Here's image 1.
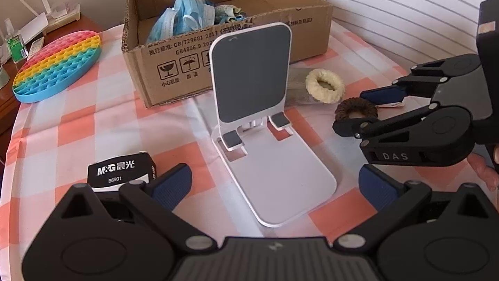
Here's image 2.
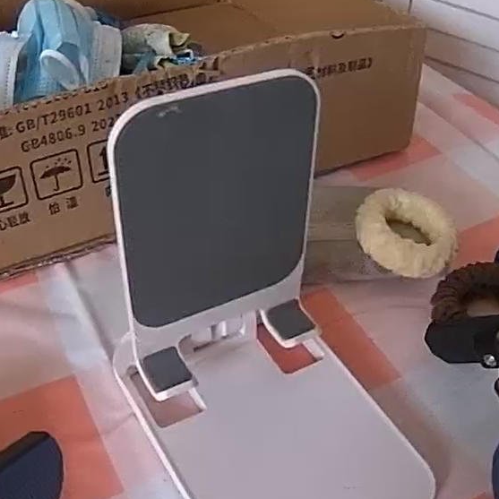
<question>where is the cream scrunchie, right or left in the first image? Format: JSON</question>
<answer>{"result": "right"}</answer>
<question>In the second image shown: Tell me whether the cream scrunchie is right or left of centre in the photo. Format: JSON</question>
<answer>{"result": "right"}</answer>
